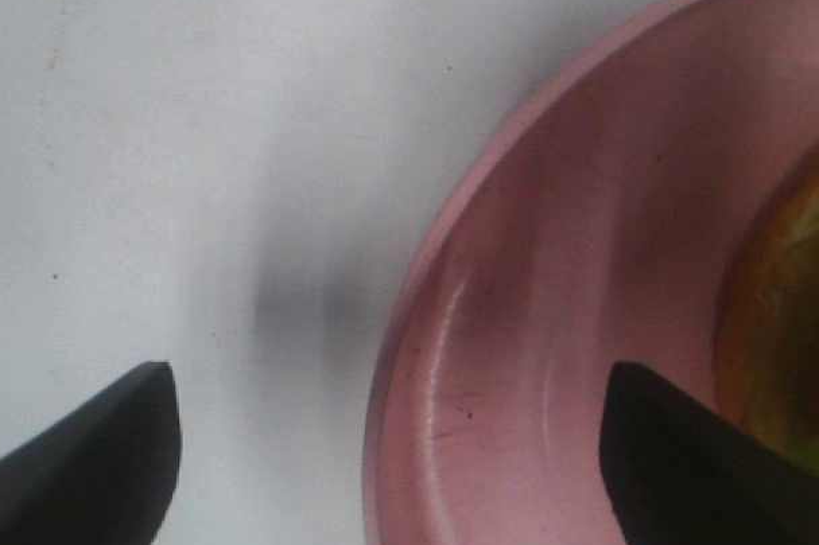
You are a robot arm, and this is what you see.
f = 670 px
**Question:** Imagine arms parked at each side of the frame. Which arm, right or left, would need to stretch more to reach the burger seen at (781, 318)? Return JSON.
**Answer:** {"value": "left"}

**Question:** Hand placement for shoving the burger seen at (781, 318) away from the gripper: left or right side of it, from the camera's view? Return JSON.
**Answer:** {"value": "left"}

